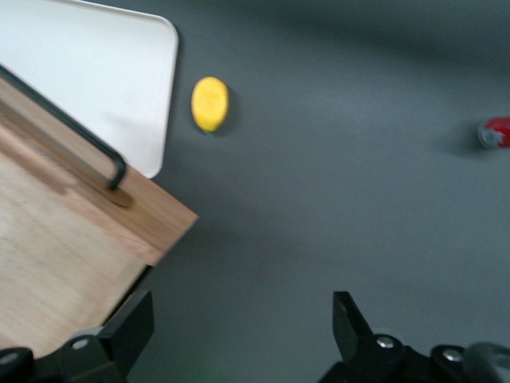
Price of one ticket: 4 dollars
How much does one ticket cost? 4 dollars
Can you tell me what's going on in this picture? A robot gripper's dark fingers reach in over a grey surface that holds a wooden object with a black handle, a white tray, a small yellow oval item and a partly visible red and silver object.
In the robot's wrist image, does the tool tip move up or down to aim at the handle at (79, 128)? up
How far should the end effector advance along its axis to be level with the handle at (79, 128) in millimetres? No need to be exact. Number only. 89
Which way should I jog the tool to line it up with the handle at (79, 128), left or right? left
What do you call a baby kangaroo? A baby kangaroo is called a joey.
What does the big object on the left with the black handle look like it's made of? It seems to be made of wood.
